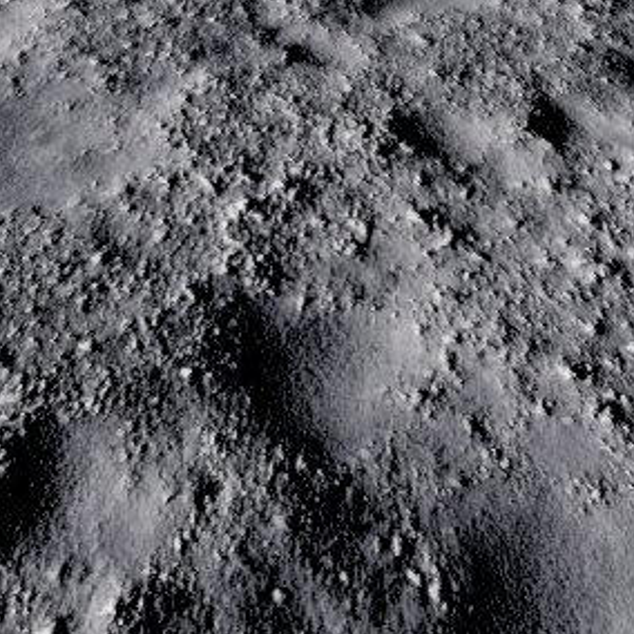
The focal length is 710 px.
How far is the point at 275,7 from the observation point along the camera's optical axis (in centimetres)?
609

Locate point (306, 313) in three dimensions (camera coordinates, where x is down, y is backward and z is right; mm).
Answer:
(-34, -3733, -44)

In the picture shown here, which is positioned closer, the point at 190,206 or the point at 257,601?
the point at 257,601

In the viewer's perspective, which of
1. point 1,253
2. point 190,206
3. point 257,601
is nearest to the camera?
point 257,601

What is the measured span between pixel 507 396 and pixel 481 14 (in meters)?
4.17

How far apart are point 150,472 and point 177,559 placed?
40 centimetres

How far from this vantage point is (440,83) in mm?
5304

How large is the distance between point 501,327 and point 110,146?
276cm

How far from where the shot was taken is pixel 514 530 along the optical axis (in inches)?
117

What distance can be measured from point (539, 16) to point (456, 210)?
2.98m

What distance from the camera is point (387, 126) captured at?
16.1ft

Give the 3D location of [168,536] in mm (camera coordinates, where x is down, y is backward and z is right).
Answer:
(827, -2884, -562)

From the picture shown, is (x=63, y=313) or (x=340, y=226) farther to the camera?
(x=340, y=226)

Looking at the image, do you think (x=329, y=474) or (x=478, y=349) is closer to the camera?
(x=329, y=474)

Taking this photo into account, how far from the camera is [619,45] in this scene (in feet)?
19.0

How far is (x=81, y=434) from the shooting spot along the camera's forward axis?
10.4ft

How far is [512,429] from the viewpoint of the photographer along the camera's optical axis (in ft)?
10.8

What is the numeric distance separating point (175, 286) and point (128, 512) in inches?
50.1

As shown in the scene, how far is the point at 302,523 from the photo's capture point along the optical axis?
2.95m

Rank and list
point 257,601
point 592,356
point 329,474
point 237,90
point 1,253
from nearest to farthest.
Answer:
point 257,601 < point 329,474 < point 592,356 < point 1,253 < point 237,90

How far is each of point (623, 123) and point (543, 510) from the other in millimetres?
3234

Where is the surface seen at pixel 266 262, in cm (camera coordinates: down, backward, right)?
(-32, -398, -27)

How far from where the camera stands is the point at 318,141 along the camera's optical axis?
4751mm
